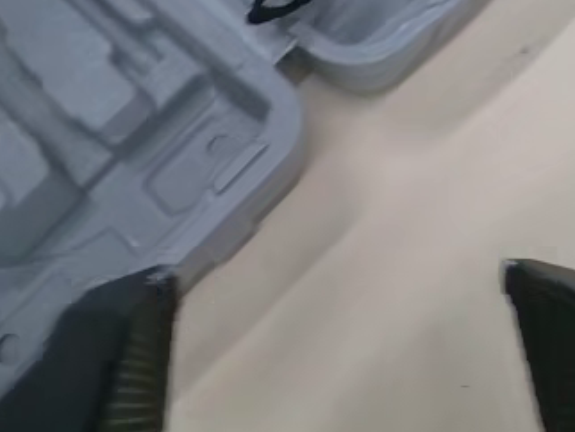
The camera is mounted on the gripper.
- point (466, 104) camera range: 17.4 centimeters
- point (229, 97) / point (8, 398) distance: 11.6 centimeters
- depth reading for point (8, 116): 18.5 centimeters
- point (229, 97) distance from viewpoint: 17.2 centimeters
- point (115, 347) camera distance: 7.3 centimeters
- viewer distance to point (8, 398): 6.7 centimeters
